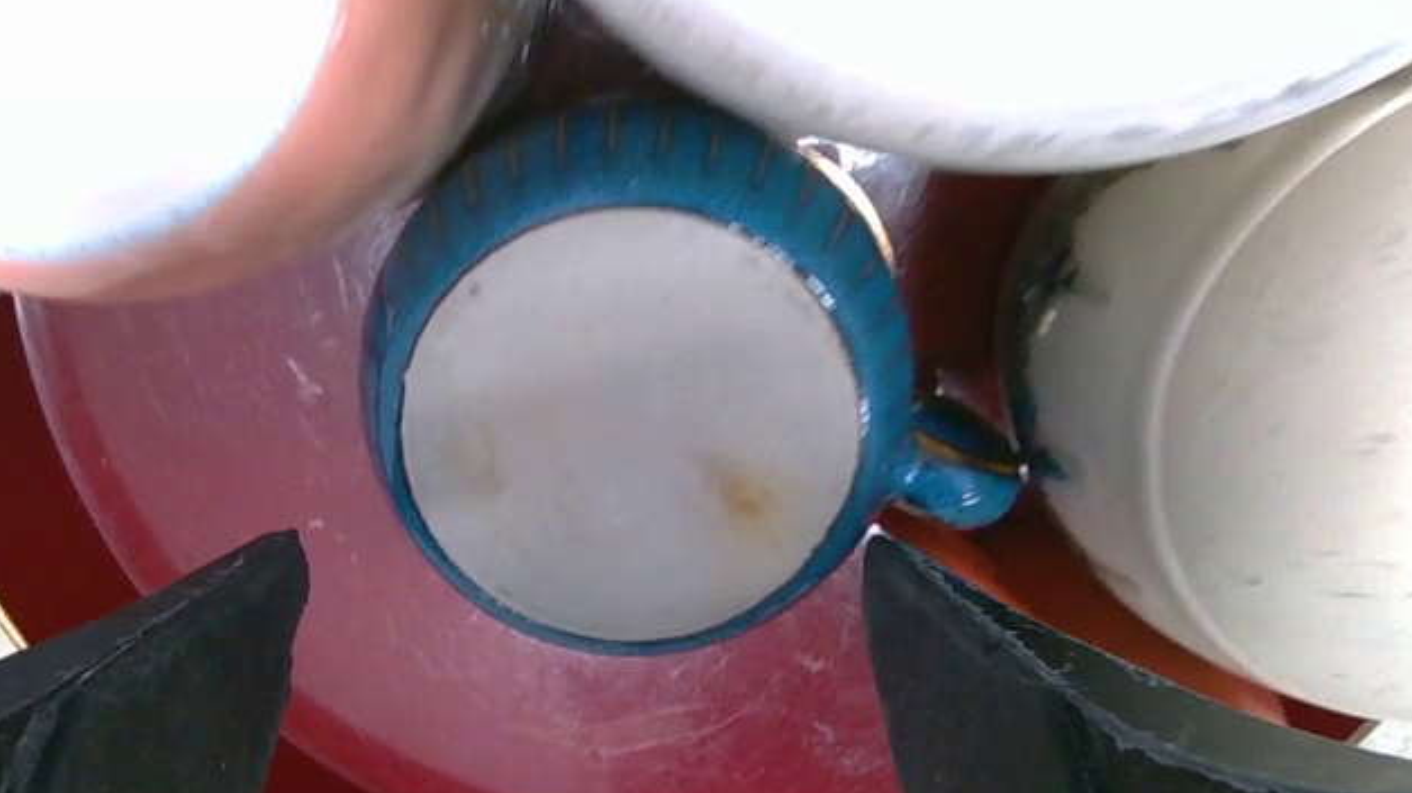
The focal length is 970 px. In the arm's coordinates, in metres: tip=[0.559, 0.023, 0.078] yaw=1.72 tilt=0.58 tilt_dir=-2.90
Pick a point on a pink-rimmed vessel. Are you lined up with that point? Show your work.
Pink-rimmed vessel: pixel (5, 50)
Where the gripper would land: (583, 553)
Gap right in the image ≈ -0.048 m
Gap up in the image ≈ 0.069 m
Image right, in the arm's axes = (cos(yaw), sin(yaw)) = (cos(1.72), sin(1.72)) = (-0.149, 0.989)
Image up, in the arm's axes = (-sin(yaw), cos(yaw)) = (-0.989, -0.149)
Move = gap right × image right + gap up × image up = -0.048 × (-0.149, 0.989) + 0.069 × (-0.989, -0.149) = (-0.061, -0.058) m
New position = tip + move = (0.559, 0.023) + (-0.061, -0.058) = (0.498, -0.035) m
Distance to move = √((-0.061)² + (-0.058)²) = 0.084 m
Lined up (within 0.02 m)? 0.084 ≥ 0.02, so no
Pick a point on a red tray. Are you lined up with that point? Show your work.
Red tray: pixel (232, 432)
Where the gripper would land: (583, 553)
Gap right in the image ≈ -0.079 m
Gap up in the image ≈ 0.002 m
Image right, in the arm's axes = (cos(yaw), sin(yaw)) = (cos(1.72), sin(1.72)) = (-0.149, 0.989)
Image up, in the arm's axes = (-sin(yaw), cos(yaw)) = (-0.989, -0.149)
Move = gap right × image right + gap up × image up = -0.079 × (-0.149, 0.989) + 0.002 × (-0.989, -0.149) = (0.010, -0.078) m
New position = tip + move = (0.559, 0.023) + (0.010, -0.078) = (0.569, -0.055) m
Distance to move = √(0.010² + (-0.078)²) = 0.079 m
Lined up (within 0.02 m)? 0.079 ≥ 0.02, so no
